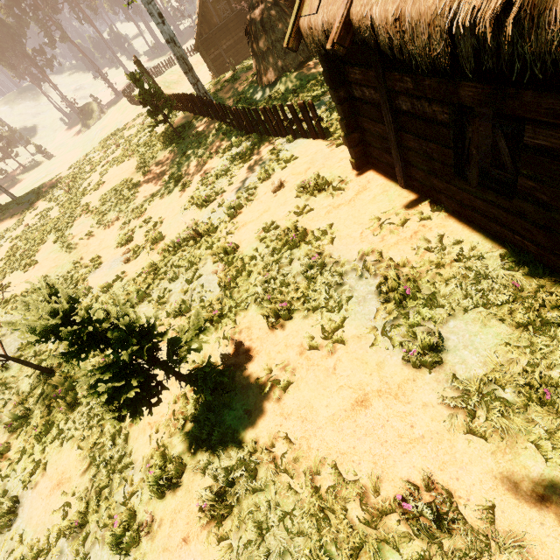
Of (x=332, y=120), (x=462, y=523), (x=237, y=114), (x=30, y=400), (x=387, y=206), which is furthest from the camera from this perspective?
(x=237, y=114)

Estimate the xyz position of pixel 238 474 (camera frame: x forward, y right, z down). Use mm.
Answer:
(4430, -658, 3080)

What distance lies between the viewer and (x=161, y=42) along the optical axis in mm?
79188

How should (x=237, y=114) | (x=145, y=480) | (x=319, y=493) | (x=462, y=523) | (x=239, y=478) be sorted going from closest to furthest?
(x=462, y=523) < (x=319, y=493) < (x=239, y=478) < (x=145, y=480) < (x=237, y=114)

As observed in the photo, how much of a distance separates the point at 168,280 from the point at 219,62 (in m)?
32.6

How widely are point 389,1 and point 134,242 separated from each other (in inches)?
480

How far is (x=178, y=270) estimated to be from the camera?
9258mm

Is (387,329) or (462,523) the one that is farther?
(387,329)

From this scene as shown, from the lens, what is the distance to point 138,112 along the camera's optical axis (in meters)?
33.3

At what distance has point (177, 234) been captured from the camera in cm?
1089

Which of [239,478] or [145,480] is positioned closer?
[239,478]

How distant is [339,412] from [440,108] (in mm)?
4848

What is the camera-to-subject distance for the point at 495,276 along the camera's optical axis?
4328 millimetres

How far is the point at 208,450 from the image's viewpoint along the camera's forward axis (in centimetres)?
500

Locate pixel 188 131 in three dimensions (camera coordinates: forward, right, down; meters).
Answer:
(16.56, -5.41, -8.77)

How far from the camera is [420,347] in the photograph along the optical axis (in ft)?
13.6

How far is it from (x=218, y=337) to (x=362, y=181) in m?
5.41

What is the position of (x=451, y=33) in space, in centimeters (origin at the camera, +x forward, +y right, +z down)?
(332, 203, -292)

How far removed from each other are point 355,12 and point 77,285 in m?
13.3

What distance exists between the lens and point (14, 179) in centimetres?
5416

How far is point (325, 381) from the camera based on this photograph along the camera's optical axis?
4758mm

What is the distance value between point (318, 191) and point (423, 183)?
2919 mm

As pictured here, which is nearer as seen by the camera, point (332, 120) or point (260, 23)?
point (332, 120)
